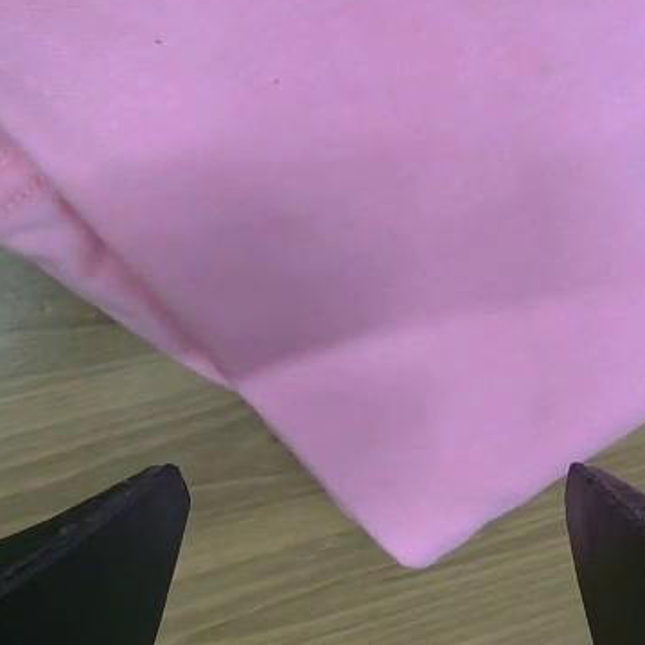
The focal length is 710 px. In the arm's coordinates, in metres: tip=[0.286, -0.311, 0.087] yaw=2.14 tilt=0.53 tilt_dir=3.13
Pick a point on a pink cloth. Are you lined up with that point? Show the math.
Pink cloth: at (466, 212)
Going straight down, the gripper lands at: (331, 397)
Gap right in the image ≈ 0.034 m
Gap up in the image ≈ 0.046 m
Image right, in the arm's axes = (cos(yaw), sin(yaw)) = (cos(2.14), sin(2.14)) = (-0.539, 0.842)
Image up, in the arm's axes = (-sin(yaw), cos(yaw)) = (-0.842, -0.539)
Move = gap right · image right + gap up · image up = 0.034 · (-0.539, 0.842) + 0.046 · (-0.842, -0.539) = (-0.057, 0.004) m
New position = tip + move = (0.286, -0.311) + (-0.057, 0.004) = (0.229, -0.307) m
Distance to move = √((-0.057)² + 0.004²) = 0.057 m
Lined up (within 0.02 m)? 0.057 ≥ 0.02, so no
